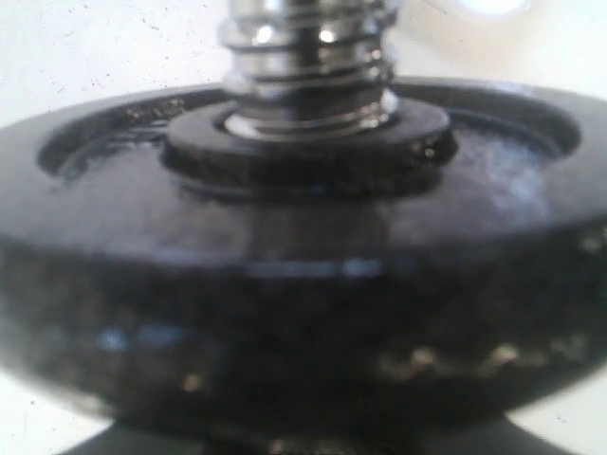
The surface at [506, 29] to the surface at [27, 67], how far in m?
0.188 m.
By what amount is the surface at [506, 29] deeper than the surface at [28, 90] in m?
0.053 m.
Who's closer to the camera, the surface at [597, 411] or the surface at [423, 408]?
The surface at [423, 408].
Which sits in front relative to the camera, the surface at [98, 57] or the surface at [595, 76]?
The surface at [98, 57].
